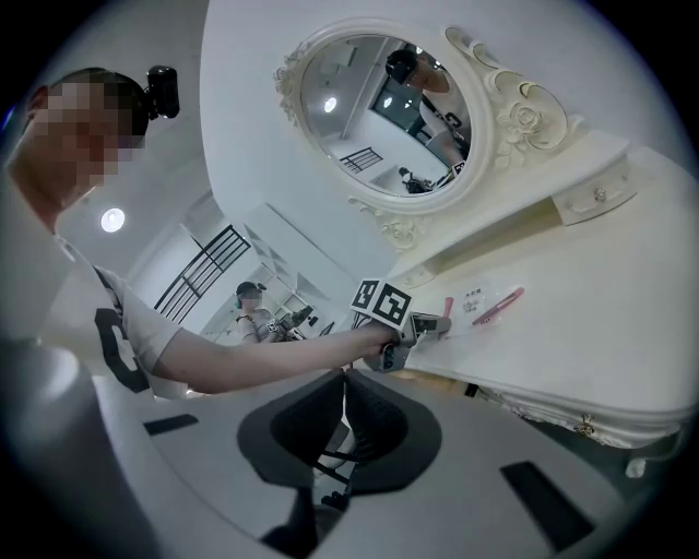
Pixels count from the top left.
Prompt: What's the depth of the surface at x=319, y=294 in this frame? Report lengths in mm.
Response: 1783 mm

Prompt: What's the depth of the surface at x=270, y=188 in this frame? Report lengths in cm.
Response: 101.2 cm

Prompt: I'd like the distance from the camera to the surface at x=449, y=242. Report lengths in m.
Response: 0.379 m

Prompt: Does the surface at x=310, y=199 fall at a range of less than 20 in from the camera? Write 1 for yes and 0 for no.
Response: 0

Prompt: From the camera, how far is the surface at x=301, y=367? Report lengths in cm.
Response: 23.3 cm

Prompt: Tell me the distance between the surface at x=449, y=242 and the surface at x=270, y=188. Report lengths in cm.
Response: 118.4 cm

